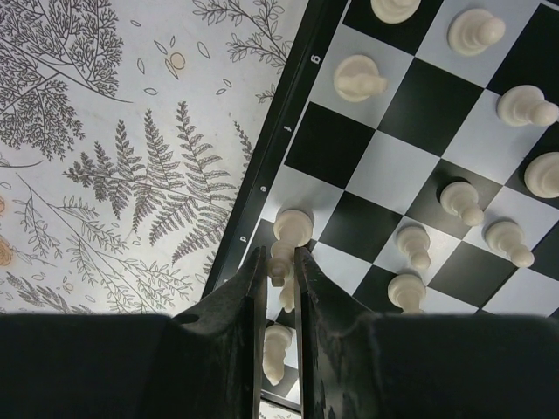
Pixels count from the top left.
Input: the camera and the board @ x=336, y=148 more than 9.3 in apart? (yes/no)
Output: No.
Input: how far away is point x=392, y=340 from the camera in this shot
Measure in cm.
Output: 3.2 cm.
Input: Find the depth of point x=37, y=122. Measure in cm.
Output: 18.8 cm.
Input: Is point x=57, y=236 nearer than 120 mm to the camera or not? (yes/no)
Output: No.
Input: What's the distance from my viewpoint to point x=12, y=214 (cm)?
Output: 21.9 cm.
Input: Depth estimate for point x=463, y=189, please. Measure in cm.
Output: 15.0 cm.
